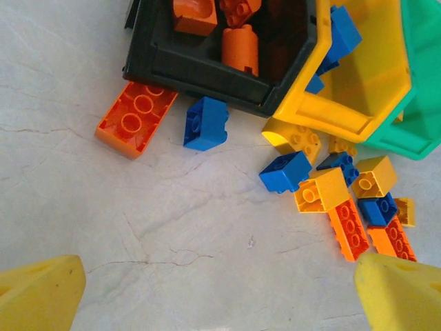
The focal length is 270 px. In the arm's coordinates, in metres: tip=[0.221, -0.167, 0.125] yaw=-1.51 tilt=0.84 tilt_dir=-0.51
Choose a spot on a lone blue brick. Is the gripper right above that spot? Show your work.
Lone blue brick: pixel (205, 122)
Going straight down, the gripper lands at: (135, 248)
Gap right in the image ≈ 0.035 m
Gap up in the image ≈ 0.085 m
Image right, in the arm's axes = (cos(yaw), sin(yaw)) = (cos(-1.51), sin(-1.51)) = (0.061, -0.998)
Image up, in the arm's axes = (-sin(yaw), cos(yaw)) = (0.998, 0.061)
Move = gap right * image right + gap up * image up = 0.035 * (0.061, -0.998) + 0.085 * (0.998, 0.061) = (0.087, -0.030) m
Goal = tip + move = (0.221, -0.167) + (0.087, -0.030) = (0.308, -0.197) m
Distance to move = sqrt(0.087^2 + (-0.030)^2) = 0.092 m
Lined up (within 0.02 m)? 0.092 >= 0.02, so no
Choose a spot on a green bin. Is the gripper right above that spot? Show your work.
Green bin: pixel (413, 138)
Going straight down, the gripper lands at: (135, 248)
Gap right in the image ≈ 0.293 m
Gap up in the image ≈ 0.111 m
Image right, in the arm's axes = (cos(yaw), sin(yaw)) = (cos(-1.51), sin(-1.51)) = (0.061, -0.998)
Image up, in the arm's axes = (-sin(yaw), cos(yaw)) = (0.998, 0.061)
Move = gap right * image right + gap up * image up = 0.293 * (0.061, -0.998) + 0.111 * (0.998, 0.061) = (0.129, -0.286) m
Goal = tip + move = (0.221, -0.167) + (0.129, -0.286) = (0.350, -0.453) m
Distance to move = sqrt(0.129^2 + (-0.286)^2) = 0.314 m
Lined up (within 0.02 m)? 0.314 >= 0.02, so no
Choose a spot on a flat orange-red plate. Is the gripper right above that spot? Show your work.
Flat orange-red plate: pixel (135, 118)
Going straight down, the gripper lands at: (135, 248)
Gap right in the image ≈ -0.010 m
Gap up in the image ≈ 0.083 m
Image right, in the arm's axes = (cos(yaw), sin(yaw)) = (cos(-1.51), sin(-1.51)) = (0.061, -0.998)
Image up, in the arm's axes = (-sin(yaw), cos(yaw)) = (0.998, 0.061)
Move = gap right * image right + gap up * image up = -0.010 * (0.061, -0.998) + 0.083 * (0.998, 0.061) = (0.082, 0.015) m
Goal = tip + move = (0.221, -0.167) + (0.082, 0.015) = (0.303, -0.152) m
Distance to move = sqrt(0.082^2 + 0.015^2) = 0.083 m
Lined up (within 0.02 m)? 0.083 >= 0.02, so no
